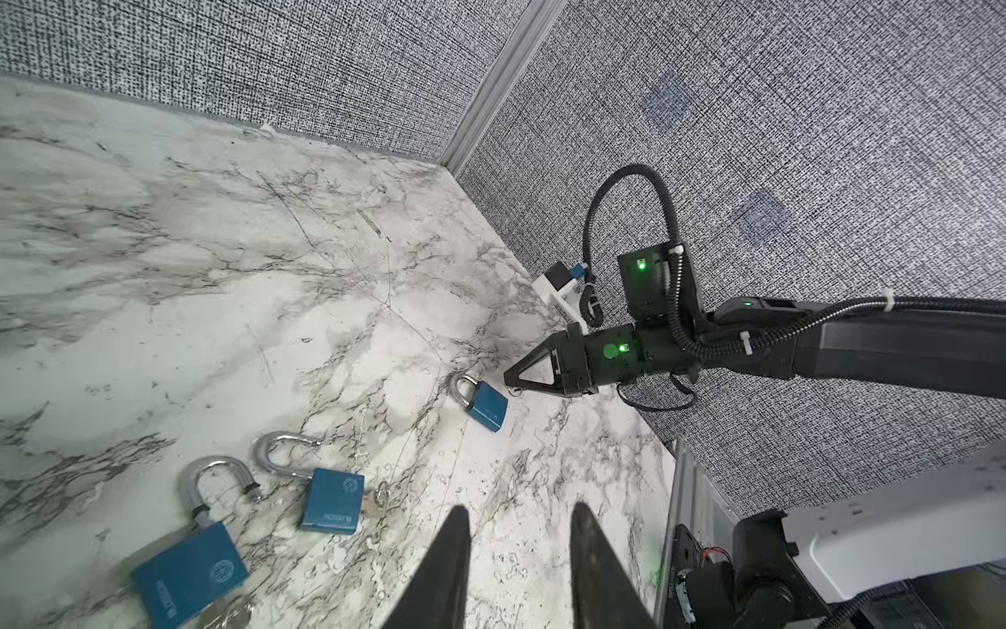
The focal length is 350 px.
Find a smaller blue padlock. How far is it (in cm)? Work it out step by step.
Position in the image: (487, 404)
Opposite edges: (450, 378), (504, 418)
Apparent span = √((504 − 450)² + (418 − 378)²) = 67 px
True span ≈ 7.3 cm
Depth = focal length × true span ÷ apparent span = 350 × 7.3 ÷ 67 = 38.1 cm
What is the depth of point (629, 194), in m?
0.64
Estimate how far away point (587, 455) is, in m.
0.47
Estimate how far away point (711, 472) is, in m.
0.68
